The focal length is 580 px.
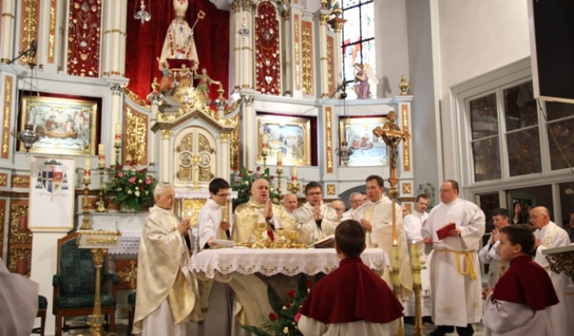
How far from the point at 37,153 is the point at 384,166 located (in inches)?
270

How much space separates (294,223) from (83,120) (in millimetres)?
6008

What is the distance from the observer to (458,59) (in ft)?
37.4

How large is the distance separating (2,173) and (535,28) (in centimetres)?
832

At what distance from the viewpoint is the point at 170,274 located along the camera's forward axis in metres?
5.72

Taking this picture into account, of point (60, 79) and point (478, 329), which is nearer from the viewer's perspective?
point (478, 329)

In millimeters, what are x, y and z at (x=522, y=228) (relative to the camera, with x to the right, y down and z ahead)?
(1653, 425, 4047)

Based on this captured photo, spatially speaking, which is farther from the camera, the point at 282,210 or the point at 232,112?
the point at 232,112

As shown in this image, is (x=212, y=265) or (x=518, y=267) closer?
(x=518, y=267)

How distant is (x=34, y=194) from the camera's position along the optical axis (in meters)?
9.10

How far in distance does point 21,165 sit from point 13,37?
2355 millimetres

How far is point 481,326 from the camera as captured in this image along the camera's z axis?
782cm

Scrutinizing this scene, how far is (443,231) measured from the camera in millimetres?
6629

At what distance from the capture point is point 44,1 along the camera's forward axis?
10547 mm

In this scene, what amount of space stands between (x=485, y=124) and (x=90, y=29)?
25.8 ft

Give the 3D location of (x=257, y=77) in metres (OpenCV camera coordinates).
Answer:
(-0.65, -1.97, 12.57)

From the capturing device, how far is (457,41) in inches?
451

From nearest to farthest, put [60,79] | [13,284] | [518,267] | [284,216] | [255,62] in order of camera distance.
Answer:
[13,284] → [518,267] → [284,216] → [60,79] → [255,62]

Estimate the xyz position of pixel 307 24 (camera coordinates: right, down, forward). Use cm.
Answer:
(48, -328, 1316)

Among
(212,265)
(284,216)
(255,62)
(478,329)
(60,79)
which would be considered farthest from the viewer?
(255,62)

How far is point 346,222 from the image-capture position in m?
3.42

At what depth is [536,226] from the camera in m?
6.54

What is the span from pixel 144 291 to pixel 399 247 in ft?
8.81
